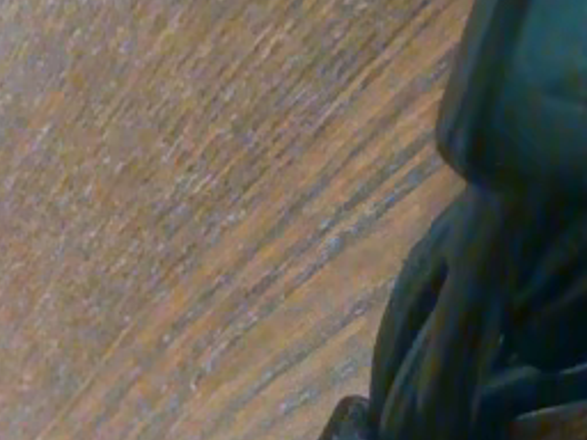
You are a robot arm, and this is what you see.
[INFO] depth reading for point 186,262: 13 cm
[INFO] distance camera to point 19,436: 18 cm
[INFO] point 544,347 observed depth: 8 cm
[INFO] point 377,150 distance from viewpoint: 10 cm
[INFO] point 241,90 depth value: 12 cm
[INFO] depth at point 329,24: 10 cm
[INFO] point 324,221 depth: 11 cm
[INFO] dist point 544,347 to point 241,90: 6 cm
